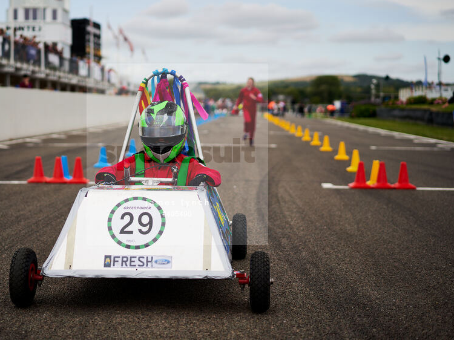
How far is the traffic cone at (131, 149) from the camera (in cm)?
1050.4
